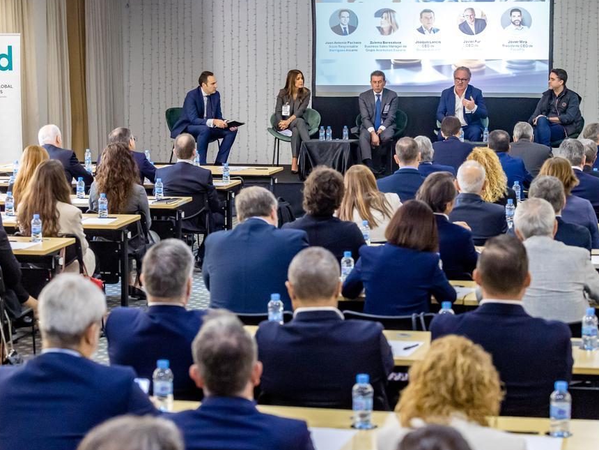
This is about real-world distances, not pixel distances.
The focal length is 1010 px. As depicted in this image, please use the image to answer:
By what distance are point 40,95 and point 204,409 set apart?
39.0 ft

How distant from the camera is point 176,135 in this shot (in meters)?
13.5

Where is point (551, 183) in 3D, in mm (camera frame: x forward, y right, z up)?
(5987, 1487, 243)

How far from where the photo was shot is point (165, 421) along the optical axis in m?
1.79

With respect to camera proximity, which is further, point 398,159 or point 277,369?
point 398,159

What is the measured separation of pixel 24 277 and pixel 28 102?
7529 mm

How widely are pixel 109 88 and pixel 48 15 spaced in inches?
90.4

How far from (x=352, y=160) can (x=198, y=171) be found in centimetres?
374

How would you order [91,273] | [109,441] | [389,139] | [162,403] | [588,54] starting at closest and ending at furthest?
[109,441] → [162,403] → [91,273] → [389,139] → [588,54]

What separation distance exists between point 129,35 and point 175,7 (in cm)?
91

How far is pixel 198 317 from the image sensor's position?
3830 millimetres

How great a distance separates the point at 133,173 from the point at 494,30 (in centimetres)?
797

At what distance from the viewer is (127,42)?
16.8 meters

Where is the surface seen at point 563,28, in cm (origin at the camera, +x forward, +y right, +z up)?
(1562, 407, 303)

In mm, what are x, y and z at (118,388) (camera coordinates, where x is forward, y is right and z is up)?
(2846, -512, -460)

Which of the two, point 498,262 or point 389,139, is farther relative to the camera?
point 389,139

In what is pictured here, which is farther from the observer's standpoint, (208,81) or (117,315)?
(208,81)

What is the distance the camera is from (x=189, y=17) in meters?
16.6

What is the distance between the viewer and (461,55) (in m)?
14.9

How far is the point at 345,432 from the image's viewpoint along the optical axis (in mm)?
3246

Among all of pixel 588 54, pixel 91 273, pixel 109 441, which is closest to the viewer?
pixel 109 441

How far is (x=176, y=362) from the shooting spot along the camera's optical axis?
12.4ft

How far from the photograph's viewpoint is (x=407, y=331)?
4601 mm
